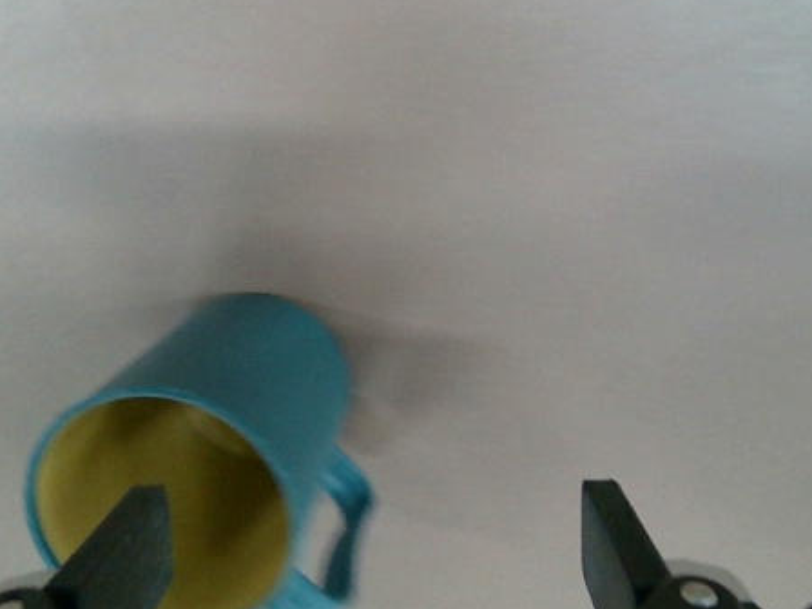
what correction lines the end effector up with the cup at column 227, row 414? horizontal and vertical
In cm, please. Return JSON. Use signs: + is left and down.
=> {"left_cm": 4.3, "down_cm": -0.9}
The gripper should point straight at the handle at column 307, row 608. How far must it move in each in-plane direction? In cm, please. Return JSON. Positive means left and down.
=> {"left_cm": 2.8, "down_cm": 7.4}
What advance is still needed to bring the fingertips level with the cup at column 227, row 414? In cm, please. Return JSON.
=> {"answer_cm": 3.0}
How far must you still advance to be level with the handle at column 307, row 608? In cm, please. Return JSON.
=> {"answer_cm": 6.6}
